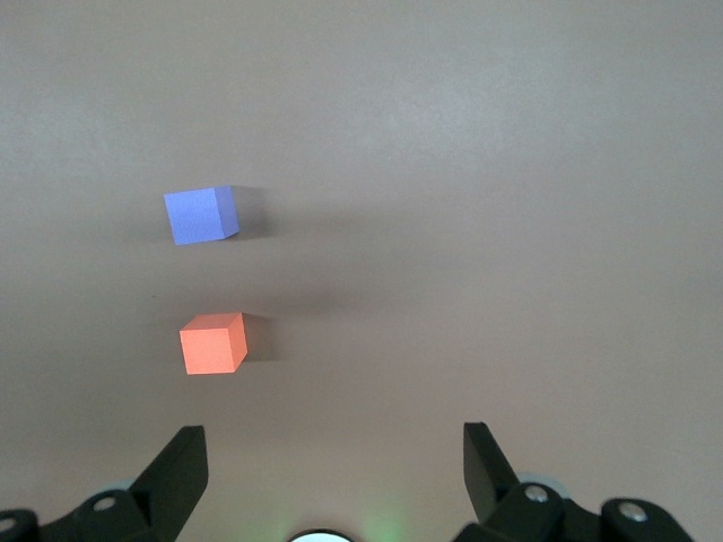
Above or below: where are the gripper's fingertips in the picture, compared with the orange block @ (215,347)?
Below

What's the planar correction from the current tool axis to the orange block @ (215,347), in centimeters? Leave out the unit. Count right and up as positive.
-17.3, -7.8

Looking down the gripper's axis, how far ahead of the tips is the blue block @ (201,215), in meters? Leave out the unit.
0.356

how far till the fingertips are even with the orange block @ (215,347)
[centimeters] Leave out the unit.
38.1

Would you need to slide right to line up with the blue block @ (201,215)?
No

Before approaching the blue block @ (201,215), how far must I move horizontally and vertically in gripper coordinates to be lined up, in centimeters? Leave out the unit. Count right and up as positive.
-17.5, 8.6

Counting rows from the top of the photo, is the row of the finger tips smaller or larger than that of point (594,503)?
Smaller

